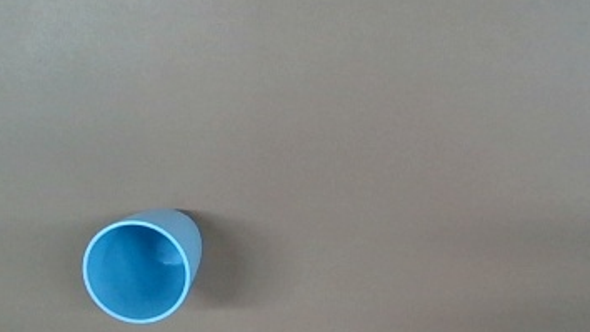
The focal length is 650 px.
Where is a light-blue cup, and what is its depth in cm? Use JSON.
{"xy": [142, 261], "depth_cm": 55.3}
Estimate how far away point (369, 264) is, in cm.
58.2
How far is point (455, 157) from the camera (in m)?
0.560
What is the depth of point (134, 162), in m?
0.558
